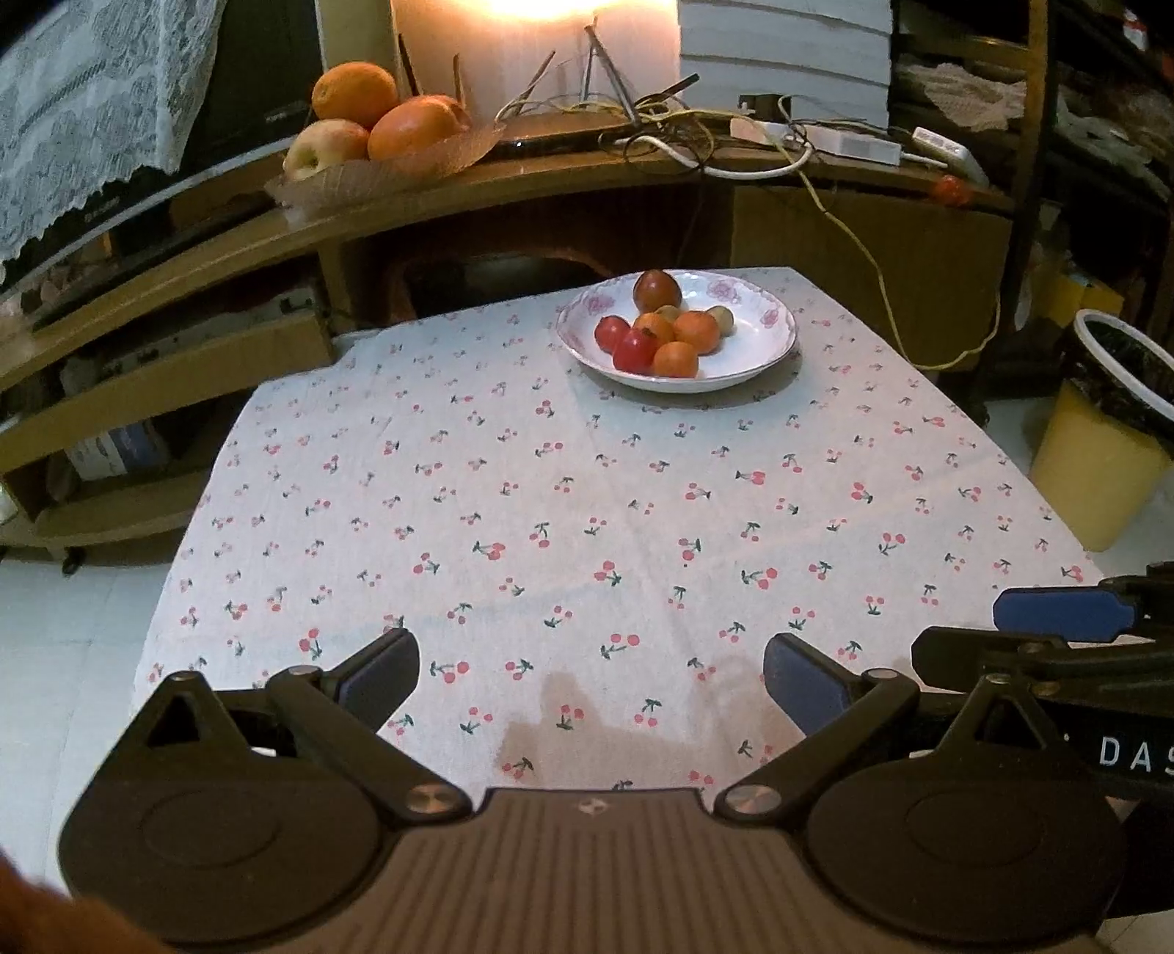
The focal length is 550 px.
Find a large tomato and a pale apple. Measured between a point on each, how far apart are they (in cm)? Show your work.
Large tomato: pixel (633, 356), depth: about 36.8 cm
Pale apple: pixel (323, 144), depth: about 35.9 cm
Offset across the image: about 34.1 cm
Depth offset = 36.8 - 35.9 = 0.9 cm
Distance = sqrt(offset across the image^2 + depth offset^2) = sqrt(34.1^2 + 0.9^2) = 34.1 cm
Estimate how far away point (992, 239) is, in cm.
52.5
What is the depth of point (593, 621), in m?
0.260
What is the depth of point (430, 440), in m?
0.371
